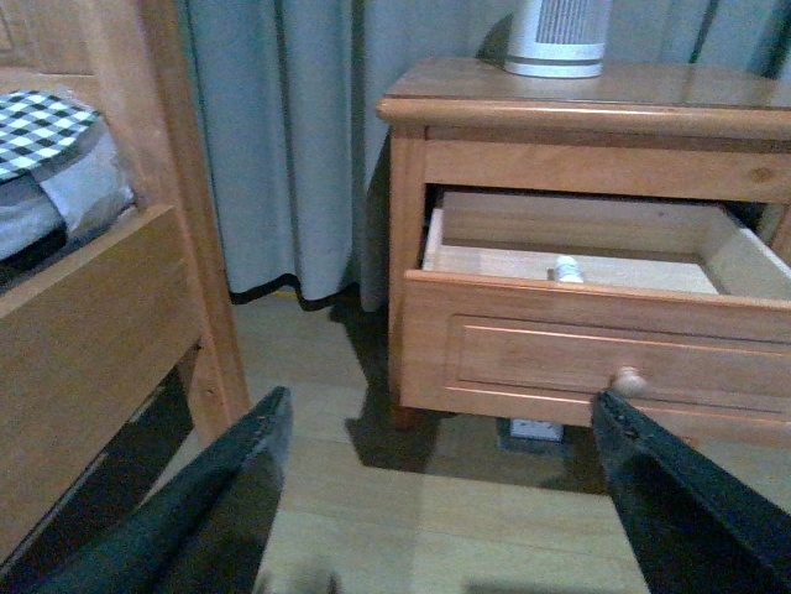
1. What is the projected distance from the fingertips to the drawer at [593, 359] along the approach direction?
about 0.246 meters
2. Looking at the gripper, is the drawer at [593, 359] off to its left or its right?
right
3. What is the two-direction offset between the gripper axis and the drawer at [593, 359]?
right: 0.153 meters, down: 0.170 meters
